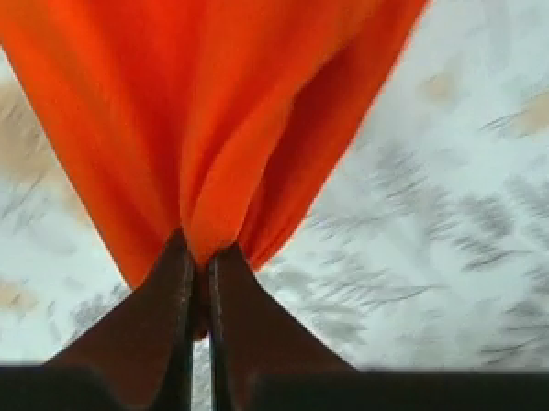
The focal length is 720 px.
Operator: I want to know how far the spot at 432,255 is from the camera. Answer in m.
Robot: Approximately 0.307 metres.
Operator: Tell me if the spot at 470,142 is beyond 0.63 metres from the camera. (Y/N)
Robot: N.
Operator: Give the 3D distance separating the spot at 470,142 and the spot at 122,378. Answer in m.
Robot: Approximately 0.237 metres.
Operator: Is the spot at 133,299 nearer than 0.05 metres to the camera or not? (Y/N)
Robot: N.
